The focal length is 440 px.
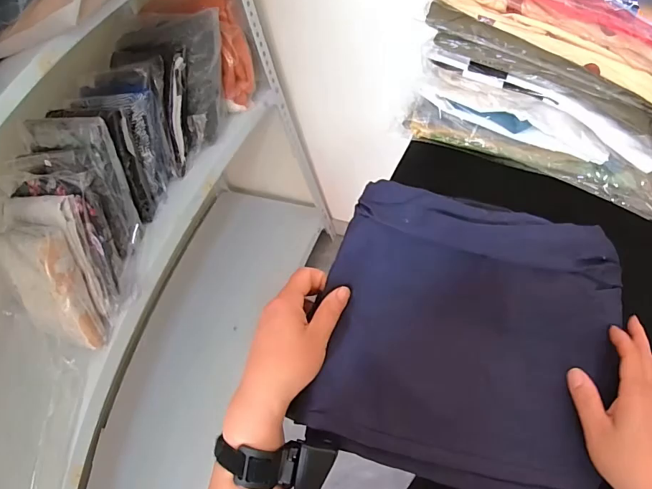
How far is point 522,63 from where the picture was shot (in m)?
0.405

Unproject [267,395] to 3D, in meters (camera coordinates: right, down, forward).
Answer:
(-0.051, 0.116, 0.335)

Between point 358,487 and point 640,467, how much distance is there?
860 millimetres

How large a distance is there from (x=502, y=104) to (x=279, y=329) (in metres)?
0.333

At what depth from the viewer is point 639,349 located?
0.299 metres

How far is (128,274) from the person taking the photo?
26.48 inches

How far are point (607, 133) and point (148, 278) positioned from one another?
0.701 meters

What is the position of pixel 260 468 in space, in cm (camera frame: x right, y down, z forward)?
(-6.2, 17.2, 31.9)

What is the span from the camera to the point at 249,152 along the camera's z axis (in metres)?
1.197

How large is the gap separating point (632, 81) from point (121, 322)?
30.06 inches

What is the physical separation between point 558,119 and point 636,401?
0.312 meters

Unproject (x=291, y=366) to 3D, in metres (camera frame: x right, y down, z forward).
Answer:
(-0.030, 0.096, 0.347)

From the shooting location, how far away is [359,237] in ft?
1.309

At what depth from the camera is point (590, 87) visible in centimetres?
38.1

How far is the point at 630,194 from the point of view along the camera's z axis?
1.352 ft

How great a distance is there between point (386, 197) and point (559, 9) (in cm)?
27.1

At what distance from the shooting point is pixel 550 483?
11.27 inches

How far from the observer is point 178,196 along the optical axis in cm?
79.7
